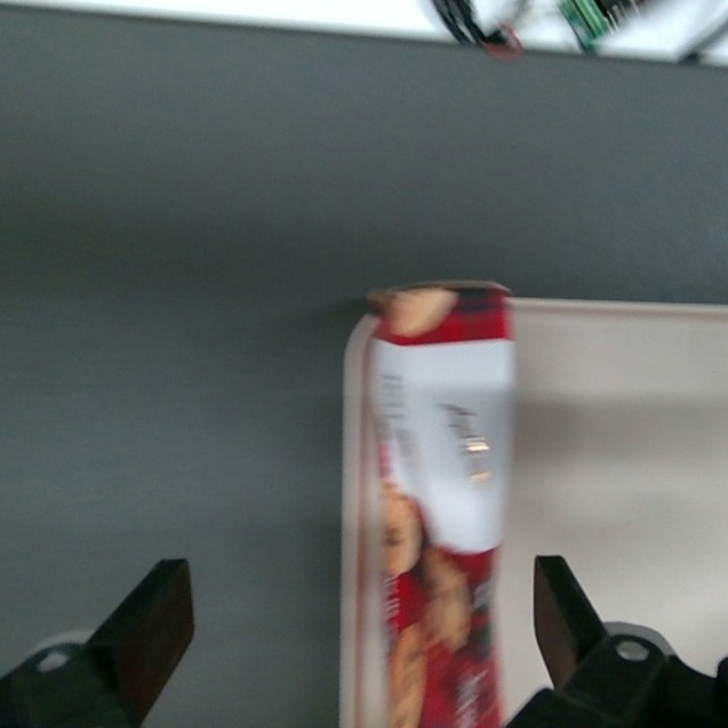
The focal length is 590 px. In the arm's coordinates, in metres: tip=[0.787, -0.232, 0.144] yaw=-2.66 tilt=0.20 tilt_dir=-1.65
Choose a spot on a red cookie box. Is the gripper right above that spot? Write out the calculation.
Red cookie box: at (445, 502)
Where the gripper would land: (347, 477)
Offset right in the picture: about 0.031 m
Offset up in the picture: about 0.006 m (measured parallel to the ground, though from here the point appears below the landing spot)
Picture right, in the arm's axes = (cos(yaw), sin(yaw)) = (cos(-2.66), sin(-2.66)) = (-0.886, -0.463)
Picture up, in the arm's axes = (-sin(yaw), cos(yaw)) = (0.463, -0.886)
Move = offset right * picture right + offset up * picture up = 0.031 * (-0.886, -0.463) + 0.006 * (0.463, -0.886) = (-0.025, -0.020) m
Target = tip + move = (0.787, -0.232) + (-0.025, -0.020) = (0.762, -0.252) m
Length of the move = sqrt((-0.025)^2 + (-0.020)^2) = 0.032 m
Lined up (within 0.02 m)? 0.032 >= 0.02, so no
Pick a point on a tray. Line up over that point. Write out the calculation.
Tray: at (672, 455)
Where the gripper would land: (347, 477)
Offset right in the picture: about 0.174 m
Offset up in the picture: about 0.005 m
Picture right, in the arm's axes = (cos(yaw), sin(yaw)) = (cos(-2.66), sin(-2.66)) = (-0.886, -0.463)
Picture up, in the arm's axes = (-sin(yaw), cos(yaw)) = (0.463, -0.886)
Move = offset right * picture right + offset up * picture up = 0.174 * (-0.886, -0.463) + 0.005 * (0.463, -0.886) = (-0.152, -0.085) m
Target = tip + move = (0.787, -0.232) + (-0.152, -0.085) = (0.635, -0.317) m
Length of the move = sqrt((-0.152)^2 + (-0.085)^2) = 0.174 m
Lined up before moving (within 0.02 m)? 0.174 >= 0.02, so no
